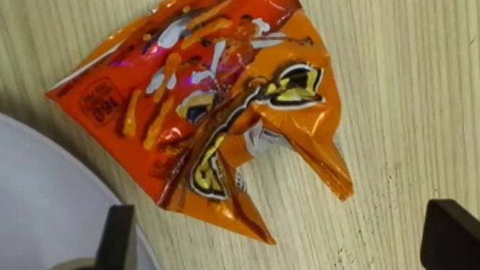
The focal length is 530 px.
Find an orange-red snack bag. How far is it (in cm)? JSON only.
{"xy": [205, 85], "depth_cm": 20.2}
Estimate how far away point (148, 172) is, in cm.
21.5
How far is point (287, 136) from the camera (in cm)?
20.5
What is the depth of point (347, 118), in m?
0.267
